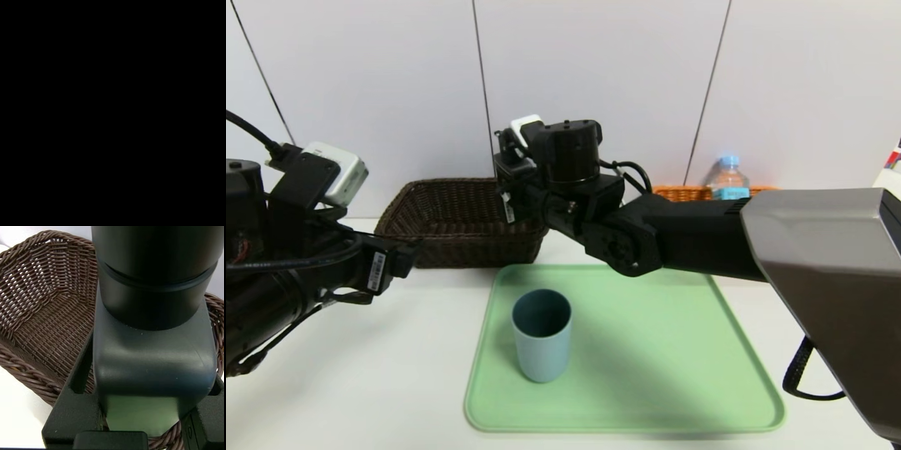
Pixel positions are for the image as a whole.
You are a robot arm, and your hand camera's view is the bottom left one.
Operator: Which is farther out, the spot at pixel (102, 302) or the spot at pixel (220, 329)?
[1] the spot at pixel (102, 302) [2] the spot at pixel (220, 329)
Robot: 2
Operator: Nearer to camera: the spot at pixel (173, 392), or the spot at pixel (29, 263)?
[1] the spot at pixel (173, 392) [2] the spot at pixel (29, 263)
Robot: 1
Operator: For this image, determine the depth of the black pump bottle at (154, 300).
[1] 5.4 centimeters [2] 10.0 centimeters [3] 2.9 centimeters [4] 18.5 centimeters
Robot: 1
Operator: distance camera the spot at pixel (215, 414)
[1] 2.0 centimeters [2] 14.2 centimeters [3] 3.9 centimeters [4] 7.4 centimeters
Robot: 4
Operator: For this image, determine the depth of the spot at pixel (140, 381).
[1] 6.1 centimeters [2] 2.9 centimeters
Robot: 1
Operator: Tell me the distance from the viewpoint to the spot at pixel (200, 431).
[1] 14.6 centimeters [2] 7.2 centimeters
Robot: 2
